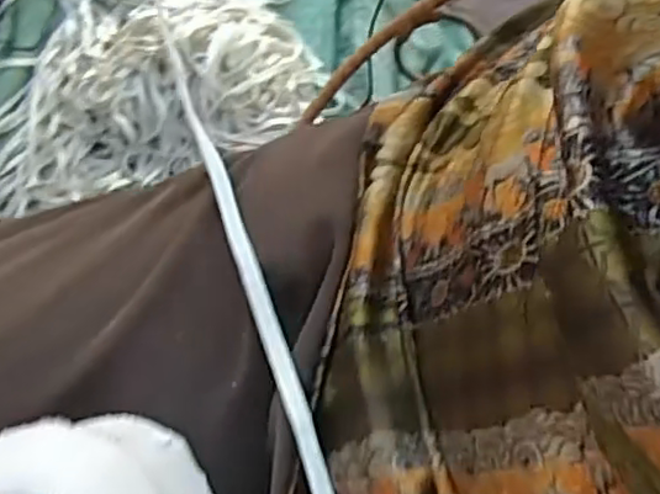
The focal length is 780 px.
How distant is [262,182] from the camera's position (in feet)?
1.270

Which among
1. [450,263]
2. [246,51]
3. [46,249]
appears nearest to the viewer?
[450,263]

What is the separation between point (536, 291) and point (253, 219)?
0.534 ft

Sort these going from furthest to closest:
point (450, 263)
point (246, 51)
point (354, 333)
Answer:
point (246, 51), point (354, 333), point (450, 263)

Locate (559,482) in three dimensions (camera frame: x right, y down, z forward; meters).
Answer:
(0.070, 0.071, 0.254)

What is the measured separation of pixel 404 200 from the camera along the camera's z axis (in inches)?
13.15

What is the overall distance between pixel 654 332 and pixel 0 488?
0.232 metres

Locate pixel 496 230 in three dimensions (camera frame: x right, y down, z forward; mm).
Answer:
(57, -6, 269)

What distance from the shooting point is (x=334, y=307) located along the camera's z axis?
359mm

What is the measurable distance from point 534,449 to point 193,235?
20.1 centimetres

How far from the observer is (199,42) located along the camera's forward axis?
0.757 metres

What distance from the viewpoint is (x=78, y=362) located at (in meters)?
0.368

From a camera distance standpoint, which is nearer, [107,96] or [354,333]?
[354,333]

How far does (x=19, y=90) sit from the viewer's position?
2.647 ft

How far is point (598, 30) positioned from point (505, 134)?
0.054m

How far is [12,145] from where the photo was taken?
79.7 centimetres

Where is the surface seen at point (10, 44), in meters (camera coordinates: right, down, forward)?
(-0.351, -0.222, 0.818)

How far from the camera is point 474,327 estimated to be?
27.6 centimetres

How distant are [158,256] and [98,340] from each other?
48 millimetres

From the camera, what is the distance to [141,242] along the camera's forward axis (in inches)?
15.29

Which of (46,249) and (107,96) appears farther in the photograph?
(107,96)

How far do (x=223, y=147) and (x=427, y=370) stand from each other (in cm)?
50.9
